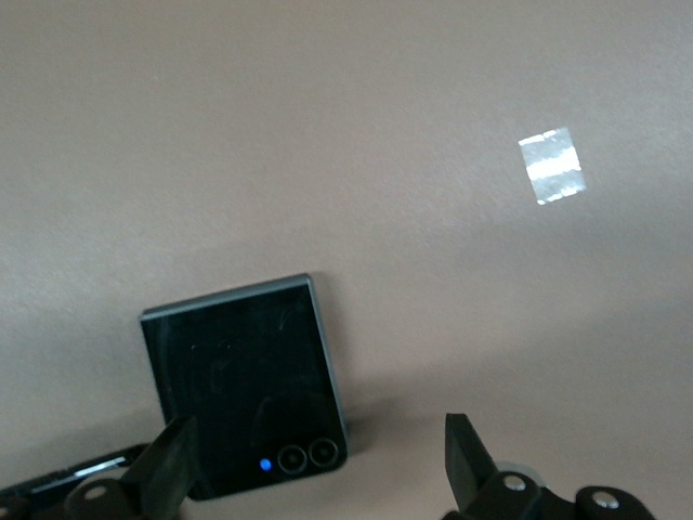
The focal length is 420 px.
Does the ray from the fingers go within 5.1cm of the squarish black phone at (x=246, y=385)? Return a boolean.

True

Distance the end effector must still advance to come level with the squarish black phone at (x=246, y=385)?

1.0cm.

